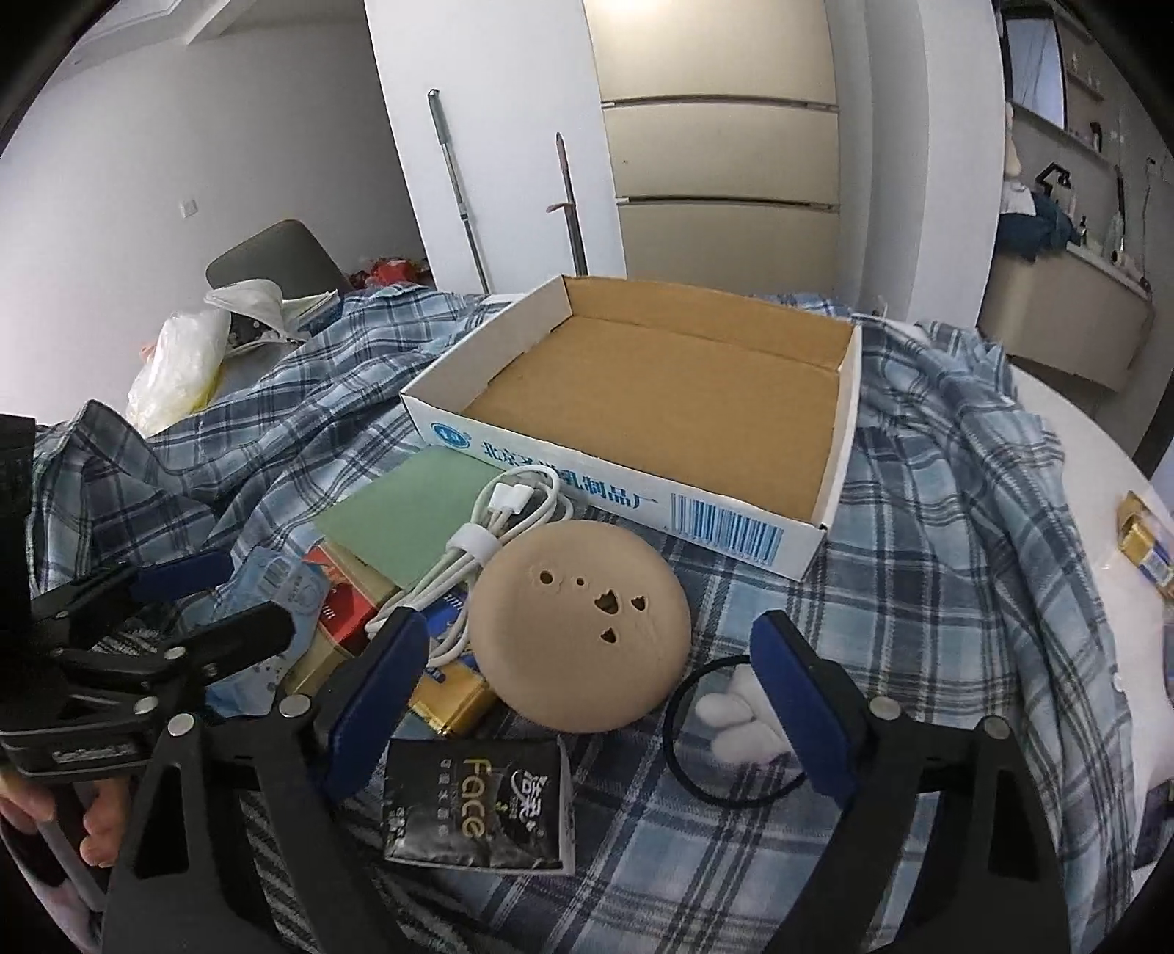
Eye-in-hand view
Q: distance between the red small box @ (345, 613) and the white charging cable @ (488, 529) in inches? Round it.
I get 3 inches.

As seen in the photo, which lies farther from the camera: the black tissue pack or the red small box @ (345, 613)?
The red small box, I'd say.

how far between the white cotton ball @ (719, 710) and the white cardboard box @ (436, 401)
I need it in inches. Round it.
It comes to 9 inches.

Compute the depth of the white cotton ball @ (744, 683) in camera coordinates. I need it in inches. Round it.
It's roughly 6 inches from the lens.

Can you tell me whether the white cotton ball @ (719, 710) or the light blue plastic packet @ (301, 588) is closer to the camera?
The white cotton ball.

